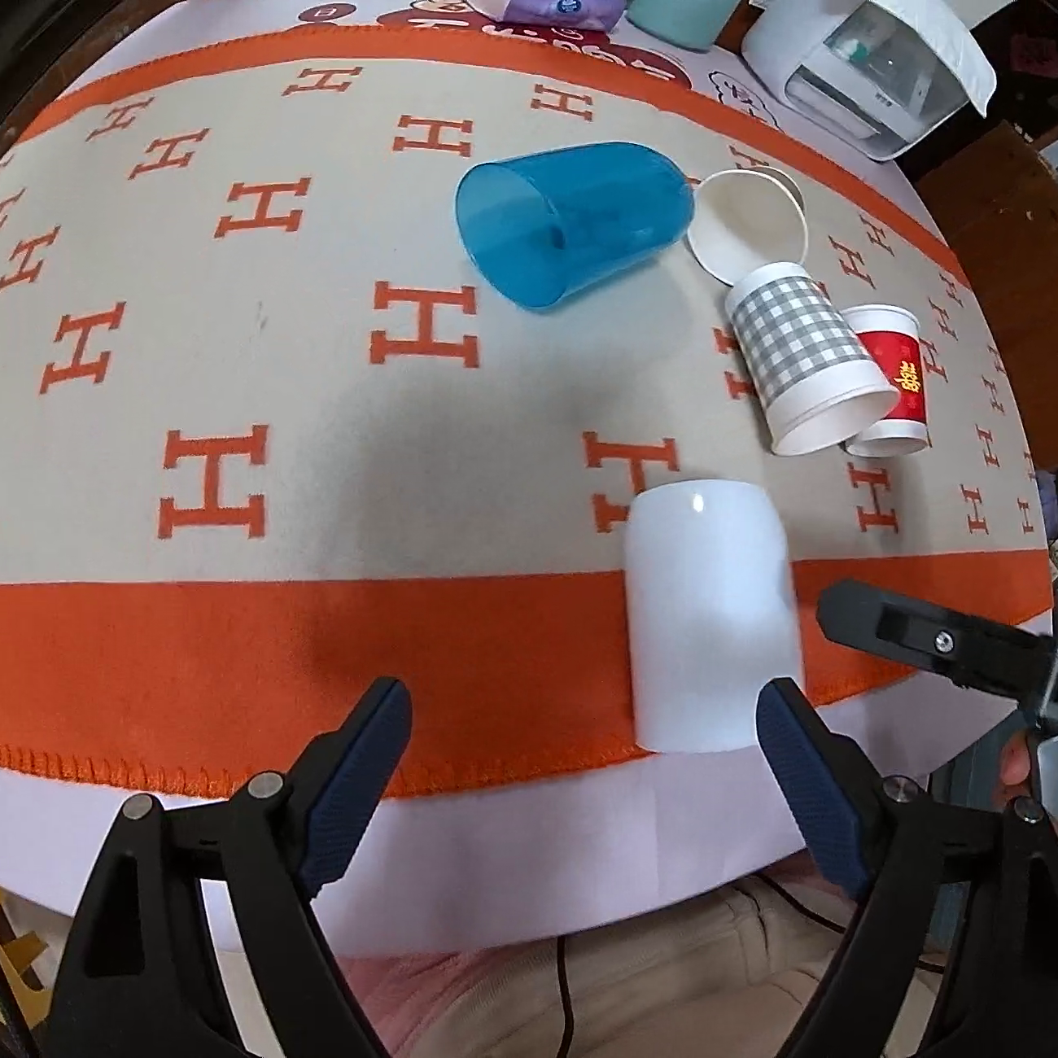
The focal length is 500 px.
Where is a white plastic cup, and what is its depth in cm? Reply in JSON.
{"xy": [709, 578], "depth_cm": 16.1}
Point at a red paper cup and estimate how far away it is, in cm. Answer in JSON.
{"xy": [889, 332], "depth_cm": 21.8}
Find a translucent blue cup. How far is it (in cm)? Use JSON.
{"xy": [555, 222], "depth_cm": 15.8}
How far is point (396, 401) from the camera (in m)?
0.177
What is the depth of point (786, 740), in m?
0.093
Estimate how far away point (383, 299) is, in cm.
18.1
